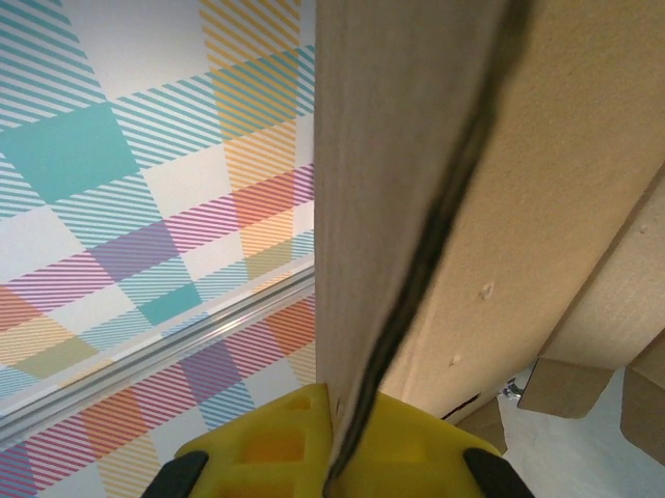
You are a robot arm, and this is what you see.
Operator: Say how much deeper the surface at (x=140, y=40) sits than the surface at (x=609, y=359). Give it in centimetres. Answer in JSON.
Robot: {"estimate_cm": 5.4}
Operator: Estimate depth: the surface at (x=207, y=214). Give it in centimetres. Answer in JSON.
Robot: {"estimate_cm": 51.5}
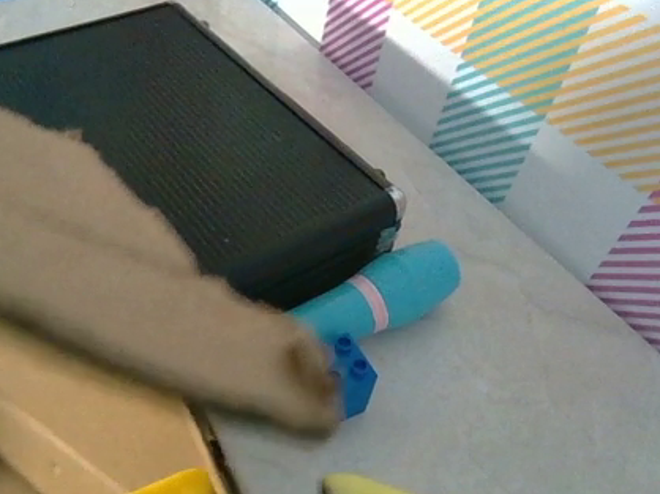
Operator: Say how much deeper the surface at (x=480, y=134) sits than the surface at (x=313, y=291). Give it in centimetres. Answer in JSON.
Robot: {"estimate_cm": 12.6}
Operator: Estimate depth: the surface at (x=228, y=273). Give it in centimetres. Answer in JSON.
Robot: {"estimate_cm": 32.9}
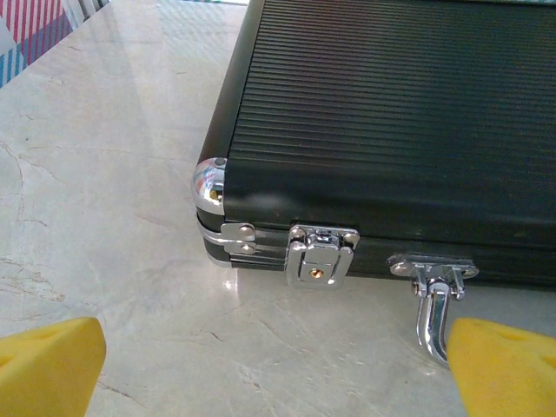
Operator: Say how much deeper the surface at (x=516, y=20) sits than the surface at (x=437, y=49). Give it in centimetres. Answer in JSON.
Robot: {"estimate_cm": 2.8}
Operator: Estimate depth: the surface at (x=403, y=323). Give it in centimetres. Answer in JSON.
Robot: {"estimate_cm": 15.6}
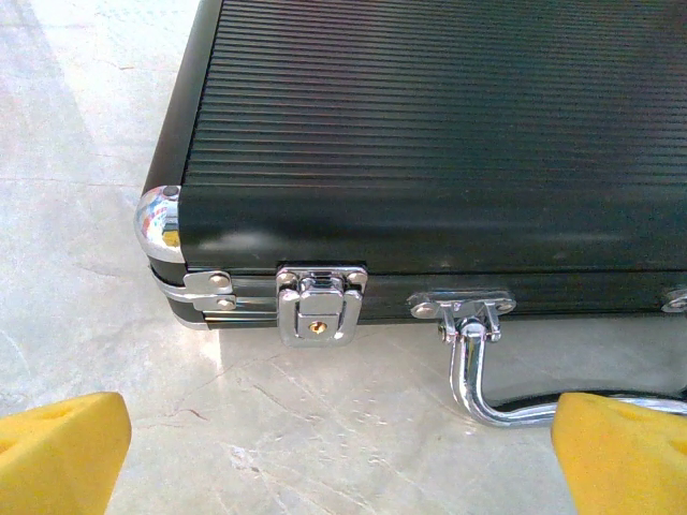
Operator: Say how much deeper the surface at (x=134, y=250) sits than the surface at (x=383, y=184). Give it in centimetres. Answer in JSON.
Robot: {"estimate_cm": 5.8}
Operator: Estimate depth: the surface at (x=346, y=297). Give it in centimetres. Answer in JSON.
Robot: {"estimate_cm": 13.1}
